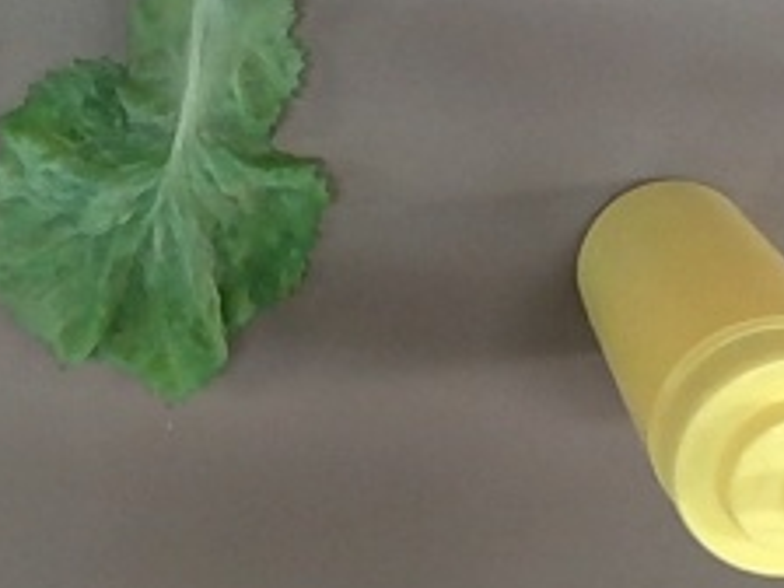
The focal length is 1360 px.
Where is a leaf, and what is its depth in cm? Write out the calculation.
Pixel: (134, 222)
Edges: (27, 328), (300, 46)
Apparent size = √((300 − 27)² + (328 − 46)²) = 392 px
Actual size ≈ 14.3 cm
Distance = focal length × actual size / apparent size = 1360 × 14.3 / 392 = 49.6 cm
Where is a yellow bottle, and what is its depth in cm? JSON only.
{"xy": [782, 439], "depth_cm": 32.5}
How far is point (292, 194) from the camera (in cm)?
47.4
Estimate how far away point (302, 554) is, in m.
0.528
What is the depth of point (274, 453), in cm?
51.5
